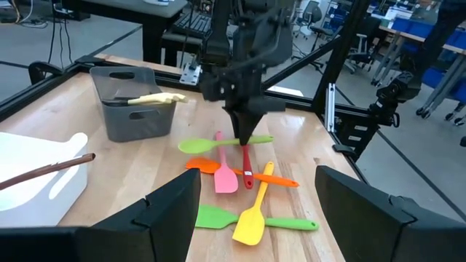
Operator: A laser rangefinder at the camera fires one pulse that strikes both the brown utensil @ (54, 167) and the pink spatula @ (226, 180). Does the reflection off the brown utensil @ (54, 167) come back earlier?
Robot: yes
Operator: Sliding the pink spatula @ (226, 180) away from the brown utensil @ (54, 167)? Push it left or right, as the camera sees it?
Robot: right
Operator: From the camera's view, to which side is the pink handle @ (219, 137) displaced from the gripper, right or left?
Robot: left
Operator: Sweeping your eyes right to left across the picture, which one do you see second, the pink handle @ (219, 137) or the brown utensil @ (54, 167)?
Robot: the brown utensil
